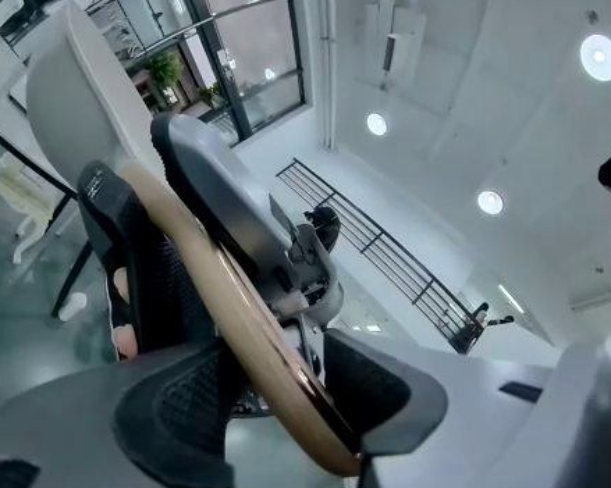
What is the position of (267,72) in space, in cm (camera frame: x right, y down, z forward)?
(-64.7, -326.1, 322.9)

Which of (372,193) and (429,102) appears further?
(372,193)

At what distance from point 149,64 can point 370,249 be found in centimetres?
509.0

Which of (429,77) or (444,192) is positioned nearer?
(429,77)

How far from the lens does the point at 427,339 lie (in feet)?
11.552

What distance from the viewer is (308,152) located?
5.218 m

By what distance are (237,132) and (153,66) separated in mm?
2001

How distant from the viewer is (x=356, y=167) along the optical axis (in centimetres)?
493.9

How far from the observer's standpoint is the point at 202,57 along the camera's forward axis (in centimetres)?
237.0

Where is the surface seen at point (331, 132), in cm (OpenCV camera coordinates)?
(69.0, -271.3, 474.3)

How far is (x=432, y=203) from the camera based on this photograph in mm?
4385

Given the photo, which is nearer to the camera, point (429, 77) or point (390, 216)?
point (429, 77)

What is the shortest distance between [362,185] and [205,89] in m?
3.864

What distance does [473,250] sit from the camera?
402.7 centimetres

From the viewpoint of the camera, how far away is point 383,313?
3.844 meters

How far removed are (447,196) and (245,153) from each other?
432.8 centimetres

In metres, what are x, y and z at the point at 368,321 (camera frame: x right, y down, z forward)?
(1.295, 1.599, 4.165)

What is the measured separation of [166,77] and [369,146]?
14.491 ft

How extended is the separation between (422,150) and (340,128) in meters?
2.086

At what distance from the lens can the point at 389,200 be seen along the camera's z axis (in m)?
4.534

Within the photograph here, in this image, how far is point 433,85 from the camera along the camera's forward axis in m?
2.684
